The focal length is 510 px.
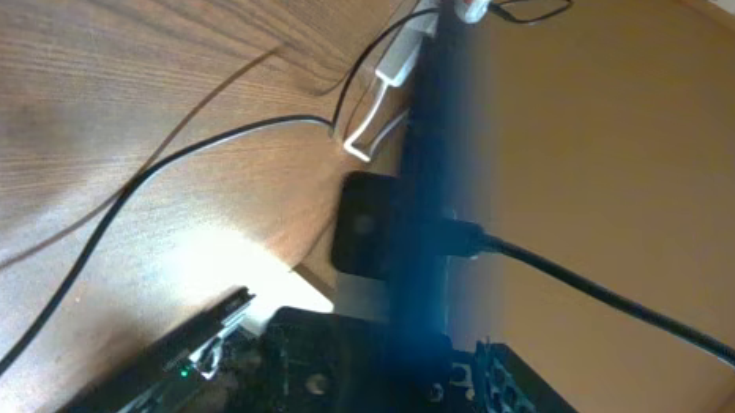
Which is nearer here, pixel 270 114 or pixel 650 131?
pixel 270 114

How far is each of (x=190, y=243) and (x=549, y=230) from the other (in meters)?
0.652

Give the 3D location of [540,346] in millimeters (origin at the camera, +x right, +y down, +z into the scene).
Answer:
(307, 247, 903)

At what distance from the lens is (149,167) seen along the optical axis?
0.940 ft

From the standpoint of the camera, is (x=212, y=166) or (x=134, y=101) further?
(x=212, y=166)

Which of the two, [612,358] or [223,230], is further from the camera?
[612,358]

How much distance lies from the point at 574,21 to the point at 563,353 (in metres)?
0.579

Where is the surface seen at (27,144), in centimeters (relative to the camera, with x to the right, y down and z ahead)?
(-12.9, -2.4, 19.8)

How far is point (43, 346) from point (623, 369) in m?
0.882

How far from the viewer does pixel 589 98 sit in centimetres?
84.7

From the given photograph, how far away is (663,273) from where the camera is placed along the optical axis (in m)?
0.852

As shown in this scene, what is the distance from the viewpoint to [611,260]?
2.837 ft

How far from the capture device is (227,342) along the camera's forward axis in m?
0.632

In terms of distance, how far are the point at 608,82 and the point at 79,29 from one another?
84.3 centimetres

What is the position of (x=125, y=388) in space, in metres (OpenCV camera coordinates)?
(-0.211, 0.159, 0.461)

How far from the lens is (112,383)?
460mm

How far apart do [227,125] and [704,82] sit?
0.815m

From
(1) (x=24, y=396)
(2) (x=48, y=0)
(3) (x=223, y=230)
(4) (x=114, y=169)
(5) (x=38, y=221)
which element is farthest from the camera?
(3) (x=223, y=230)

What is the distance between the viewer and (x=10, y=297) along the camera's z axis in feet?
0.830

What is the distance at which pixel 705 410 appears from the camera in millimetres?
867

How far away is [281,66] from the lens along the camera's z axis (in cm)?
34.9

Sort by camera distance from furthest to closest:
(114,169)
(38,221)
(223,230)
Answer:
1. (223,230)
2. (114,169)
3. (38,221)

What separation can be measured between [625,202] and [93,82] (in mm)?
846
